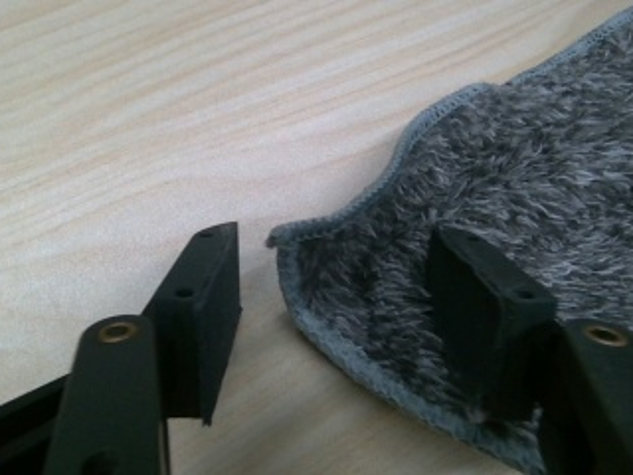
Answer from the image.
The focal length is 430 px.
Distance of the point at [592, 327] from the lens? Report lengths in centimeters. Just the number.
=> 7.0
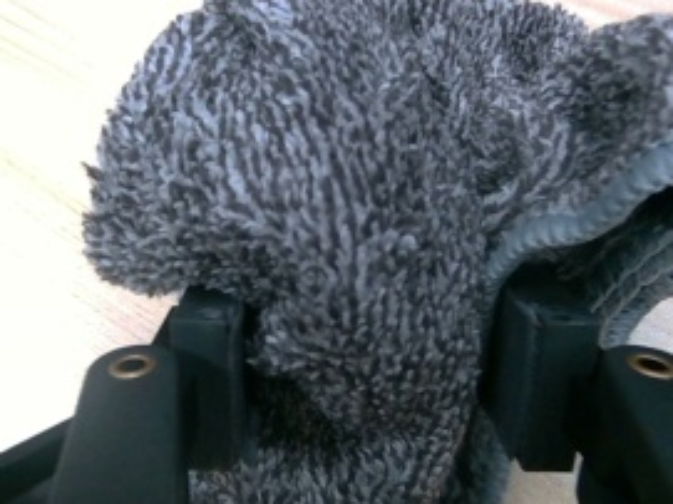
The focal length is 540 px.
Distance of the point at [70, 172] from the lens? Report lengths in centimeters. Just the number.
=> 13.9
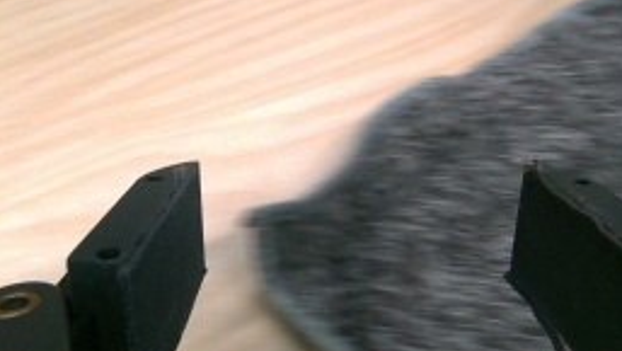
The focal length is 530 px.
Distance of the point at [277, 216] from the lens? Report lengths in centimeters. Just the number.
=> 15.5
